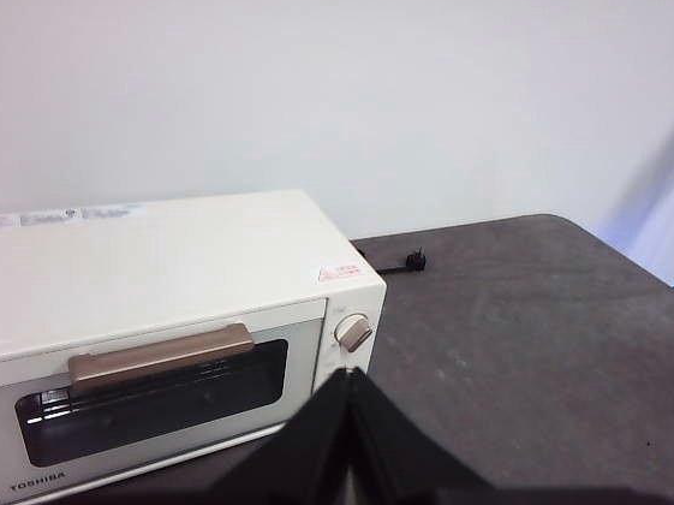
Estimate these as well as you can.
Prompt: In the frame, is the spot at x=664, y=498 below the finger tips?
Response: yes

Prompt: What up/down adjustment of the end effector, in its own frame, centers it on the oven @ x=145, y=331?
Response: 12 centimetres down

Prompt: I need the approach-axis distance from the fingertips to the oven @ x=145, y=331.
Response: about 27 centimetres

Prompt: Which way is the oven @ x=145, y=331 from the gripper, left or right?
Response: left

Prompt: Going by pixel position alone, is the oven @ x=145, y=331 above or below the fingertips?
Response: above

